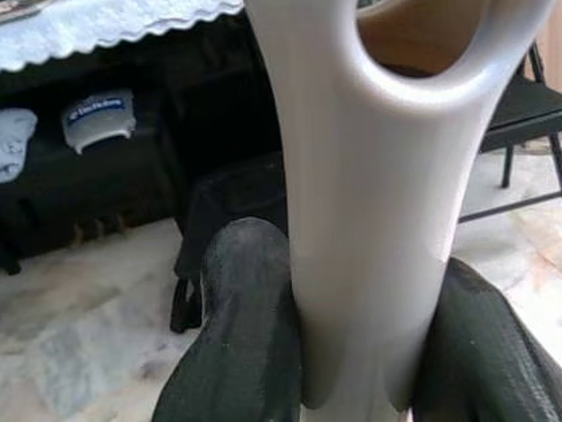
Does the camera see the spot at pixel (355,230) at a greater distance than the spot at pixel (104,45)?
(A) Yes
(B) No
(B)
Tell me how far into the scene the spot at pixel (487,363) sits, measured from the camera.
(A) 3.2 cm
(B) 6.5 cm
(B)
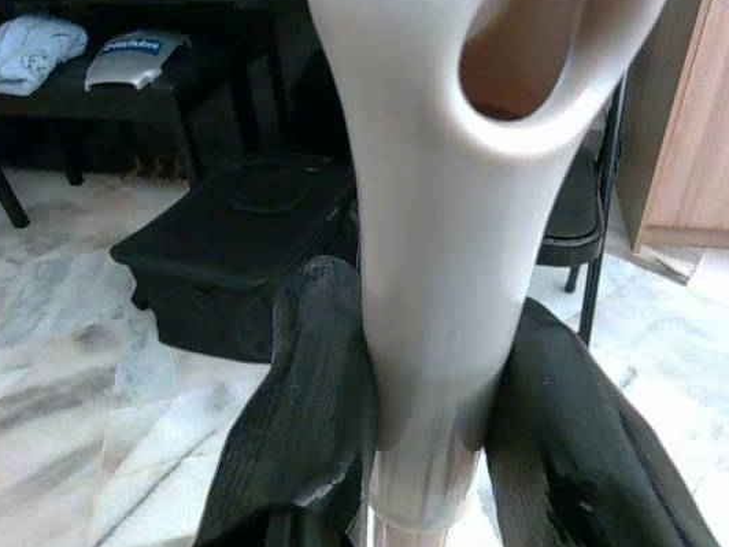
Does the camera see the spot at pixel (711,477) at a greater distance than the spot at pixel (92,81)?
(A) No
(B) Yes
(A)
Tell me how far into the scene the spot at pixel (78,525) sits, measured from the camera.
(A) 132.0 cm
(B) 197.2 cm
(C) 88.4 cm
(C)
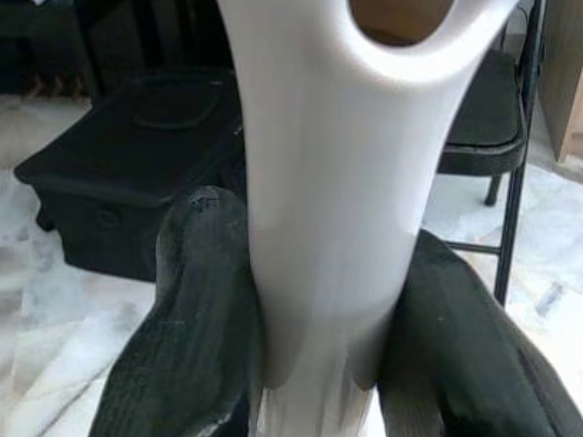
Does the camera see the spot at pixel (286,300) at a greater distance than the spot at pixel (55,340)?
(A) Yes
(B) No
(B)
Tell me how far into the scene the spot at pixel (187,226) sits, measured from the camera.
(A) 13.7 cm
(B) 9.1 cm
(B)
